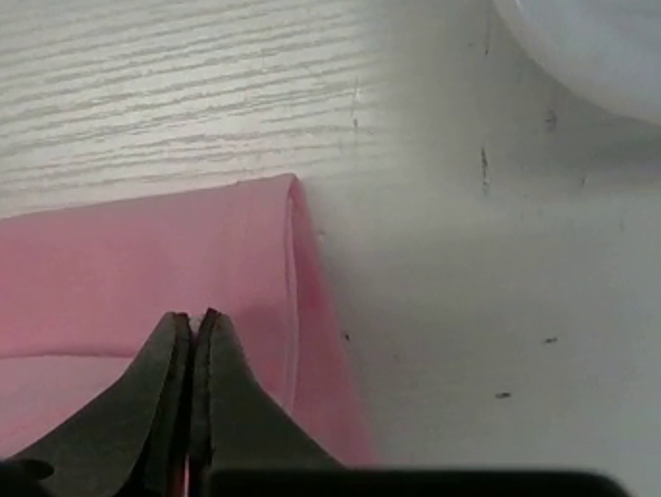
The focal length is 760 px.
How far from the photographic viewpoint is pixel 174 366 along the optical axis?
0.361 feet

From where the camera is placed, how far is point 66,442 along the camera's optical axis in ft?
0.26

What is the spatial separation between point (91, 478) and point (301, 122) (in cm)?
17.3

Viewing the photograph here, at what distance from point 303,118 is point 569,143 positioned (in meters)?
0.08

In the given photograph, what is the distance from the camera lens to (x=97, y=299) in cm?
22.9

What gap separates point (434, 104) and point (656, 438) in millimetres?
123

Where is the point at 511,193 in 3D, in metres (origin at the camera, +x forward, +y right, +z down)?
(0.237, 0.054, -0.017)

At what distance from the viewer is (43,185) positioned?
0.23m

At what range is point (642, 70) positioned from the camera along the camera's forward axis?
0.14 metres

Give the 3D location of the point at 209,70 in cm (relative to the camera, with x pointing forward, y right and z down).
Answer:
(22.8, -3.7, -5.4)

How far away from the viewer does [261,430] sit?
8.8cm

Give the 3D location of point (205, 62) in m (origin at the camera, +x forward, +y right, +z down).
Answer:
(0.228, -0.038, -0.057)

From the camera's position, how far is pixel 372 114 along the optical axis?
0.23 m

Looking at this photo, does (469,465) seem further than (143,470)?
Yes

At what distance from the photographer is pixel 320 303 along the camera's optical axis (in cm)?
23.4

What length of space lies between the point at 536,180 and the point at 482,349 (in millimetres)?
54

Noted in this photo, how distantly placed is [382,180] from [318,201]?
0.80 inches

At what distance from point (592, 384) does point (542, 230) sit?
50 millimetres

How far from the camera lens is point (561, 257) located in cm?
23.9

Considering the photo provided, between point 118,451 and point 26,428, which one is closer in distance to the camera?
point 118,451

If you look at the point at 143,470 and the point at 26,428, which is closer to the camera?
the point at 143,470
